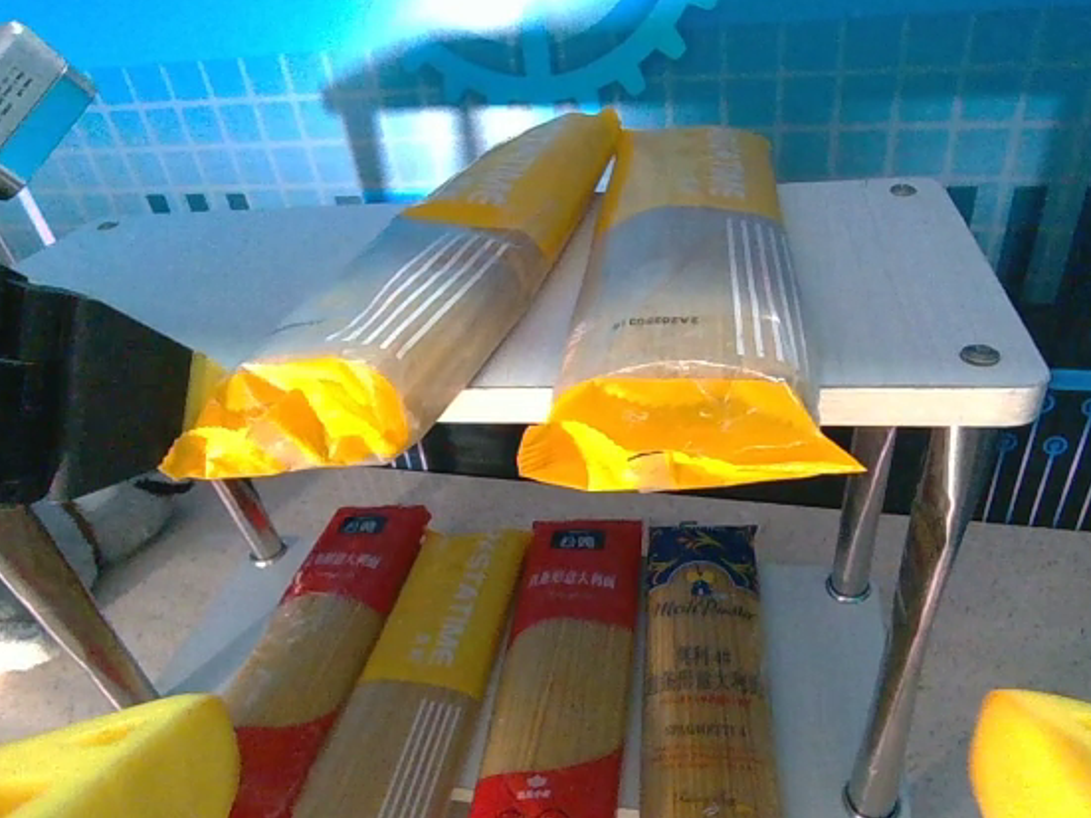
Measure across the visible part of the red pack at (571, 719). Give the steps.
Actual size ≈ 7.9 cm
Edges: (494, 711), (624, 725)
Size in the image = √((624 - 494)² + (725 - 711)²) = 131 px
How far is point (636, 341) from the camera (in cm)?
23.2
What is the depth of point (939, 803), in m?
0.485
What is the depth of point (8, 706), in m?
0.619
